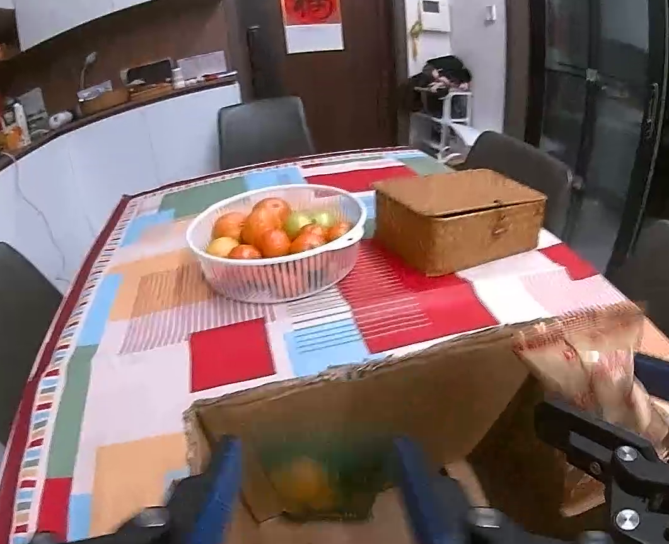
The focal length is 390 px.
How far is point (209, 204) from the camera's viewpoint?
2.745 feet

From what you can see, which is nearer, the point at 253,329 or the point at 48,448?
the point at 48,448

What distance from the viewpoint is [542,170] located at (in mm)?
713

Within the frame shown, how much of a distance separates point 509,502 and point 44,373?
1.766 feet

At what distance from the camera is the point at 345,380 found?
0.19 meters

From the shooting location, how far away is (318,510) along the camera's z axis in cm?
24.7

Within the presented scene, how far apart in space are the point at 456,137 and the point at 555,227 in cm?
145.7

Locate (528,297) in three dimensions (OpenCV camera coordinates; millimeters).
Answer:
(261, 25, 477)

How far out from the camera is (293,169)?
989mm

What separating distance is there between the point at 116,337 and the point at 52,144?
1478mm

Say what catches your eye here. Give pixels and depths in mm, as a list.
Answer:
- open cardboard box [354,541]: 231 mm
- gold pack [593,365]: 119 mm
- green cracker pack [322,472]: 224 mm

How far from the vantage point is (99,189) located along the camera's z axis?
165.3 centimetres

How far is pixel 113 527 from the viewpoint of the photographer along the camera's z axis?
23.6 centimetres

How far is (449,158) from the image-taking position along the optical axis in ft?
6.57

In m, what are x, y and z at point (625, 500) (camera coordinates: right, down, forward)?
(0.079, 0.054, 0.067)

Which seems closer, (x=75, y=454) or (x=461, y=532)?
(x=461, y=532)

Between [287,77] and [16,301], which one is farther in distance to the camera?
[287,77]

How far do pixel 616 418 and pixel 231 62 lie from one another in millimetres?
2133
